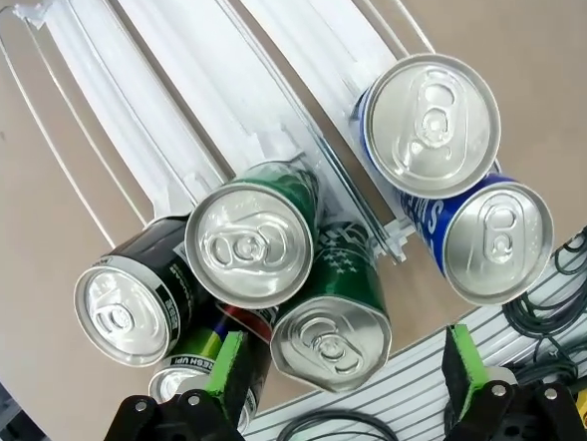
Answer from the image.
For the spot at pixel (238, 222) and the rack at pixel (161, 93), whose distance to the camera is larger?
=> rack at pixel (161, 93)
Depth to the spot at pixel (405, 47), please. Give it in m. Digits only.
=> 0.236
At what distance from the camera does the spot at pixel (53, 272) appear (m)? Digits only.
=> 0.331
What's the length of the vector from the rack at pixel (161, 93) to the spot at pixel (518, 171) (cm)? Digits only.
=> 28.9
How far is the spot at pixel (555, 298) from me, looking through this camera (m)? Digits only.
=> 0.415
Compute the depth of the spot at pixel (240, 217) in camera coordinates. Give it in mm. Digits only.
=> 137
